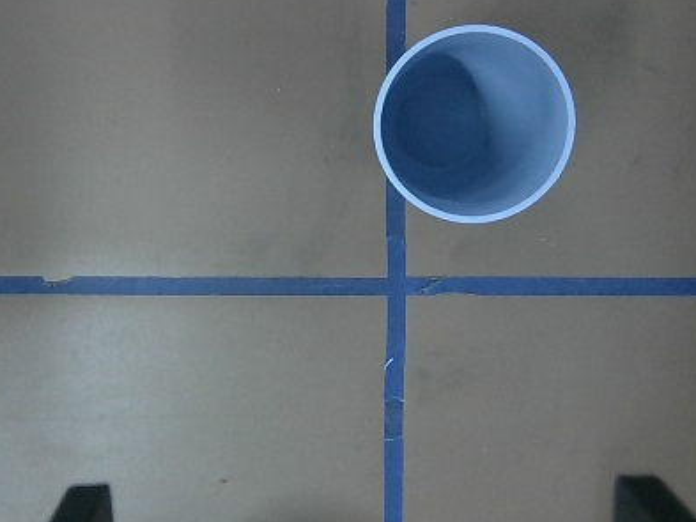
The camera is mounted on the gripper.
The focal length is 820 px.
Estimate depth: the spot at pixel <48, 262>. -> 43.6 cm.
How far from the spot at pixel <46, 271> is the spot at pixel <386, 245>? -> 18.3 cm.
How far does the spot at pixel <663, 338> lie from the point of view of this shot? -> 44.9 cm.
Let me check the distance from the spot at pixel <48, 262> to the spot at pixel <666, 151>. -> 33.0 cm.
If you stretched a string from the spot at pixel <420, 48> straight to the spot at pixel <618, 310>, how long would it be? -> 20.2 cm.
